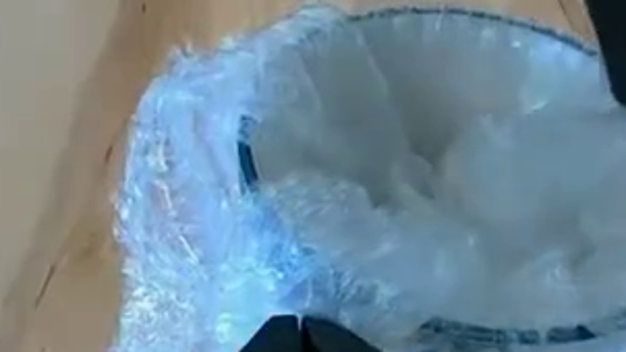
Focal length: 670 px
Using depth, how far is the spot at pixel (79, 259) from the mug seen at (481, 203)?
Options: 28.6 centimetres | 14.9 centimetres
14.9 centimetres

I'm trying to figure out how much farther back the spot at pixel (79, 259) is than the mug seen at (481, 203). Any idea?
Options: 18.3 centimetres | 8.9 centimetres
8.9 centimetres

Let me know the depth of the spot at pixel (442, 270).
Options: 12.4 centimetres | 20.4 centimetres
12.4 centimetres

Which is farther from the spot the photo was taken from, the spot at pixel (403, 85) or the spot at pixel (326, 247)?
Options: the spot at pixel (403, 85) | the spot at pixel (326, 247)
the spot at pixel (403, 85)

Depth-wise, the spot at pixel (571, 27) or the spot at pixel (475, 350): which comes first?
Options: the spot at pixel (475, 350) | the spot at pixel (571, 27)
the spot at pixel (475, 350)

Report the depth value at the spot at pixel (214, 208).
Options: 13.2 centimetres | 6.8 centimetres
13.2 centimetres

